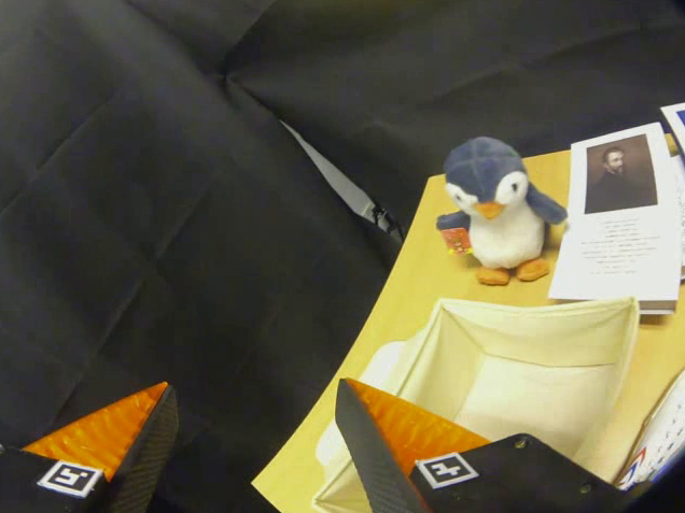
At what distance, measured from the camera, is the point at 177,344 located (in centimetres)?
82.6

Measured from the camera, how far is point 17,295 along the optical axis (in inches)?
22.02

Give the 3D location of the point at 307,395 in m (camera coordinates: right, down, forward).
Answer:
(-0.089, 0.499, 1.032)

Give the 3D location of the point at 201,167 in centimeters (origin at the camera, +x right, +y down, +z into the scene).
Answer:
(-37.4, -28.3, 87.9)

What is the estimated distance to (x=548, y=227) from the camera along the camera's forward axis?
0.470m

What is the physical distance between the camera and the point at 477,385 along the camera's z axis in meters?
0.381

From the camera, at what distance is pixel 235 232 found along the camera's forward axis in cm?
94.1

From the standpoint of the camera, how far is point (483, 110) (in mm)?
637

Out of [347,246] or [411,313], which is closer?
[411,313]

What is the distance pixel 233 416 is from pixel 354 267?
25.25 inches

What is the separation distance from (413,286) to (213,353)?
0.578 metres

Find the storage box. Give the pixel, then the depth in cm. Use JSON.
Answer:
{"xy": [525, 364], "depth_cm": 35.8}

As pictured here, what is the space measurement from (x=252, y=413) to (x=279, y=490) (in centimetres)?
51.5

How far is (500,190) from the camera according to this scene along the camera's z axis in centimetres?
37.1

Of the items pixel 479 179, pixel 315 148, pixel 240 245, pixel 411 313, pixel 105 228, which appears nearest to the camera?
pixel 479 179

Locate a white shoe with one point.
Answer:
(673, 422)

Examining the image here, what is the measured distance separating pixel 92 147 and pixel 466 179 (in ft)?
2.777

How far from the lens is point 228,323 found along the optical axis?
91.8 centimetres

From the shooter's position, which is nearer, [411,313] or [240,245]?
[411,313]
